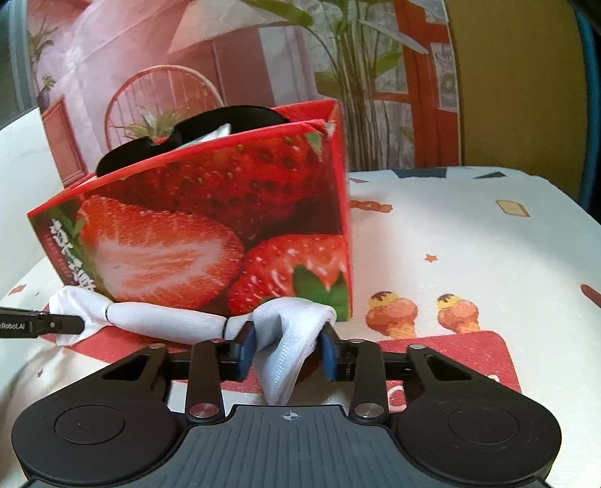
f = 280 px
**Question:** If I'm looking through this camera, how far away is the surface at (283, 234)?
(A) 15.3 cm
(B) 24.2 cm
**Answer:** A

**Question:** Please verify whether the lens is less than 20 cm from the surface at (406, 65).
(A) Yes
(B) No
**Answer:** B

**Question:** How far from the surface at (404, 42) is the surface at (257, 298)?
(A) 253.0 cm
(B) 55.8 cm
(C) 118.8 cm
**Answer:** B

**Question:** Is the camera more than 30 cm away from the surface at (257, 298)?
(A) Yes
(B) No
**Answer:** B

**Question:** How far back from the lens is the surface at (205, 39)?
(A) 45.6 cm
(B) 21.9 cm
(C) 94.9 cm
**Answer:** A

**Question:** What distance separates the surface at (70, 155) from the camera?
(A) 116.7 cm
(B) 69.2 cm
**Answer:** B

